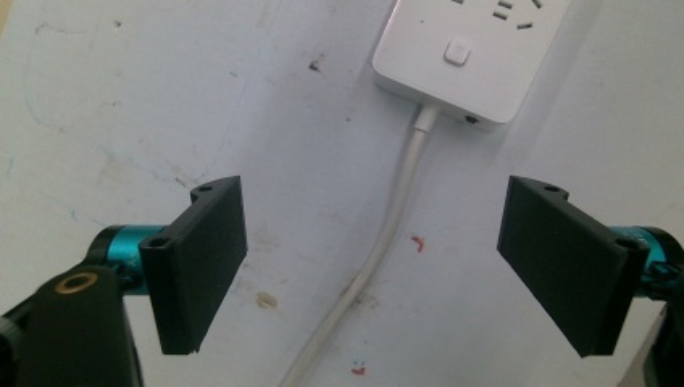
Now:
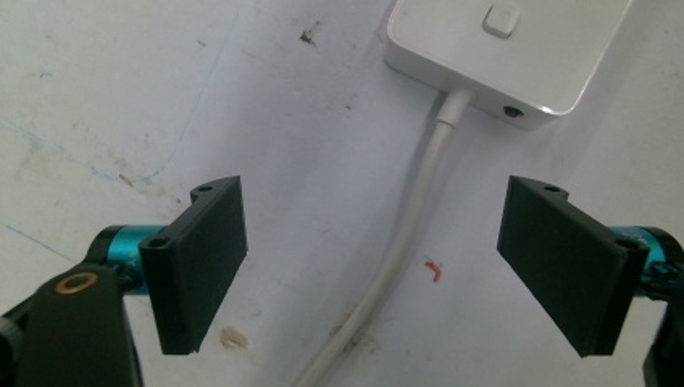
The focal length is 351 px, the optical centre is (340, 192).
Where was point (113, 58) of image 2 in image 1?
[166, 88]
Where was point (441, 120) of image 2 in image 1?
[417, 128]
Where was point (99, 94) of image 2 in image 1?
[157, 116]
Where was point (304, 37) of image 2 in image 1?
[311, 66]
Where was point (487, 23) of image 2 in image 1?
[447, 56]
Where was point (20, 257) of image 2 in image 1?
hidden
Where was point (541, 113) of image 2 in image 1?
[490, 121]
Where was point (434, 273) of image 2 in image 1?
[419, 245]
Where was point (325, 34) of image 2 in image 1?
[327, 63]
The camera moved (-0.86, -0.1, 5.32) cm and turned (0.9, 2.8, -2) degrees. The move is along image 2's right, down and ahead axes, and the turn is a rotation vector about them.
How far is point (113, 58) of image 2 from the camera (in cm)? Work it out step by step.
In image 1: (166, 88)
Lens distortion: small
Without the rotation = (166, 88) rotated by (-0.9, -2.8, 2) degrees = (149, 85)
Shift in x = 149 − 113 = 36 px
Pixels from centre = 149 − 340 = -191 px
Depth = (focal length × move right − pixels from centre × move ahead) / shift = (351 × (-0.86) − (-191) × 5.32) / 36 = (-301.86 − (-1016.12)) / 36 = 714.26 / 36 = 19.8 cm
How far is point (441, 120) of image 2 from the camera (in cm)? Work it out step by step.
In image 1: (417, 128)
Lens distortion: small
Without the rotation = (417, 128) rotated by (-0.9, -2.8, 2) degrees = (401, 137)
Shift in x = 401 − 441 = -40 px
Pixels from centre = 401 − 340 = 61 px
Depth = (focal length × move right − pixels from centre × move ahead) / shift = (351 × (-0.86) − 61 × 5.32) / (-40) = (-301.86 − 324.52) / (-40) = -626.38 / (-40) = 15.7 cm
